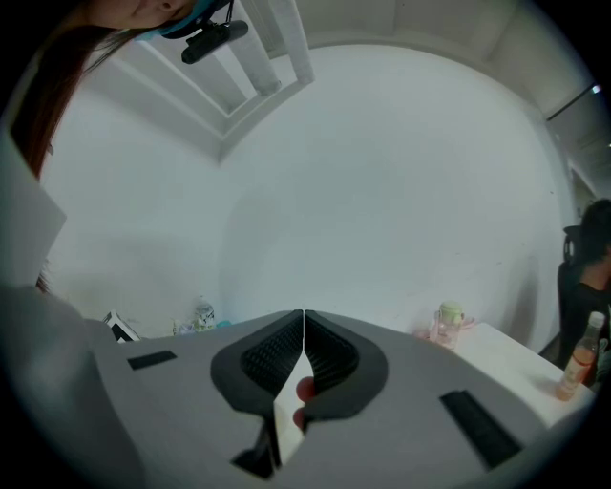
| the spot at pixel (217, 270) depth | 23.6 in |
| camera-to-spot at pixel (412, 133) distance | 16.6 in |
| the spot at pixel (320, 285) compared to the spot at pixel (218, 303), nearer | the spot at pixel (320, 285) |
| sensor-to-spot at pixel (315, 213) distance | 19.9 in |
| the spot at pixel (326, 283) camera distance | 19.4 in |
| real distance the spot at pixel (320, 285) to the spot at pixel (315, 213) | 10.0 in |
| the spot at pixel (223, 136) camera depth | 24.6 in |
